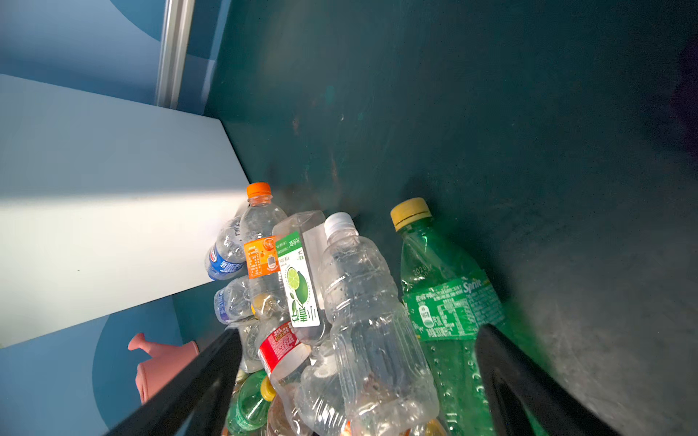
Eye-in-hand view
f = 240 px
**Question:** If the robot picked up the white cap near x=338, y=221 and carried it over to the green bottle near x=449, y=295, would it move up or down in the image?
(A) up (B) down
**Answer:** (B) down

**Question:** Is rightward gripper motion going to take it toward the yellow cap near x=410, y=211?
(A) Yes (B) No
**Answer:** (A) Yes

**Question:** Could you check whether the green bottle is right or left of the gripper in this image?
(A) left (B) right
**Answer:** (B) right

